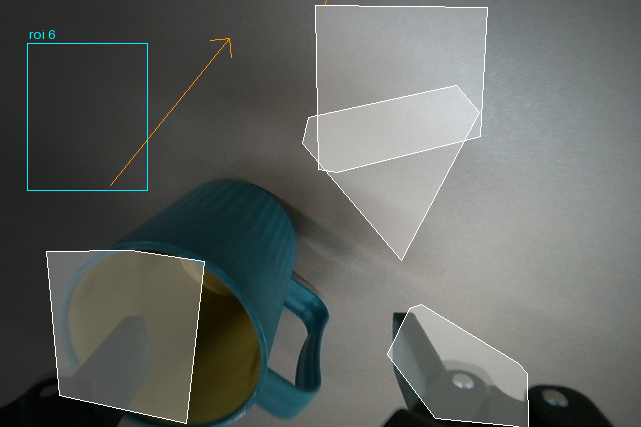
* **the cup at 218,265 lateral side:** left
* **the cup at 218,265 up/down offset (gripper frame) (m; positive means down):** -0.026
